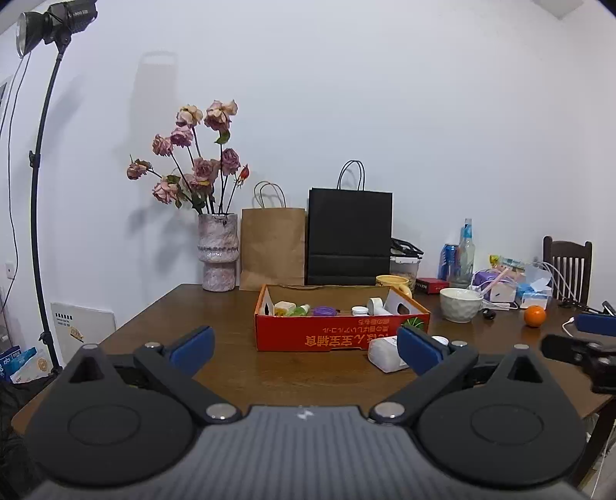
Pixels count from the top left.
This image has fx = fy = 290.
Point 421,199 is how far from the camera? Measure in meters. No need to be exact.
Close to 0.96 m.
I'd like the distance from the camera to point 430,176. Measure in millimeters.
Point 430,176 sits about 953 mm away.
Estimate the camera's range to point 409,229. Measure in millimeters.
Point 409,229 sits about 979 mm away.
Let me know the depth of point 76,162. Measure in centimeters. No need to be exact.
About 87 cm.
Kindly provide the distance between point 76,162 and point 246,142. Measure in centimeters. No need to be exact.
Around 76 cm.
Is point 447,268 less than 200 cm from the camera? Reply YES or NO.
YES
